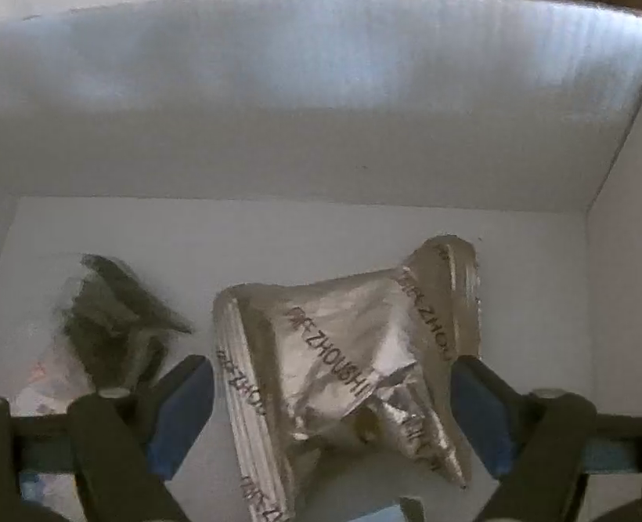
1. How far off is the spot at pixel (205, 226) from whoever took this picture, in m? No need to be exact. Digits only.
0.25
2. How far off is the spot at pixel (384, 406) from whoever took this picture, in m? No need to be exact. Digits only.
0.17
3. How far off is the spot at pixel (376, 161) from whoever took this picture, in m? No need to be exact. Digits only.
0.22
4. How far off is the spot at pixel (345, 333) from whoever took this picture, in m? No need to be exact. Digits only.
0.19
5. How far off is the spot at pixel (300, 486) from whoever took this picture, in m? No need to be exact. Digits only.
0.18
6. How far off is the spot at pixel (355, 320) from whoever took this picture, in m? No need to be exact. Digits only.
0.19
